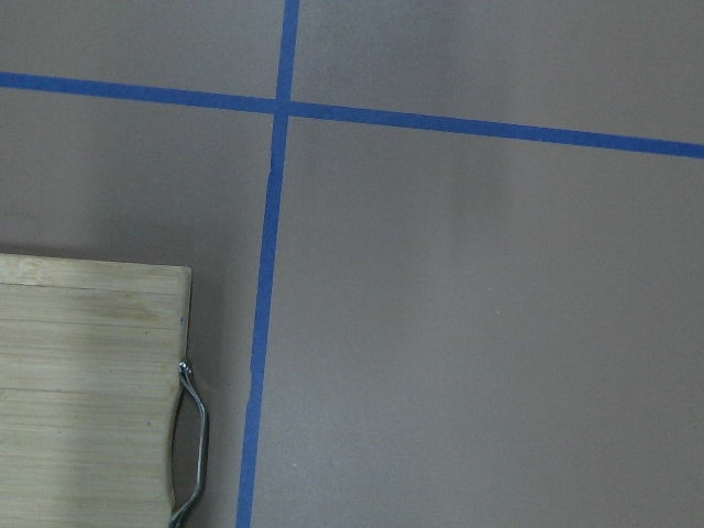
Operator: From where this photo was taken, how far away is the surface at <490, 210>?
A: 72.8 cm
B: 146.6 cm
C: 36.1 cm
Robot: C
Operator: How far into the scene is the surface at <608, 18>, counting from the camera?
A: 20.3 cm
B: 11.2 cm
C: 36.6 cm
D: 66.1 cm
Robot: C
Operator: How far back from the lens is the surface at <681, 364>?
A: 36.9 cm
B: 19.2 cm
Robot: A
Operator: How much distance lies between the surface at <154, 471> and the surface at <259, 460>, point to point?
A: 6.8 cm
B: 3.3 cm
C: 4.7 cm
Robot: A
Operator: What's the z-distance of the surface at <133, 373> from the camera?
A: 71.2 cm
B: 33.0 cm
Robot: B
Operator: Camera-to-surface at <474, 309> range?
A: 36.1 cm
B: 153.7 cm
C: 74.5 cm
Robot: A
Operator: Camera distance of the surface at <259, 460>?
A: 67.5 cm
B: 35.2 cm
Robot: B
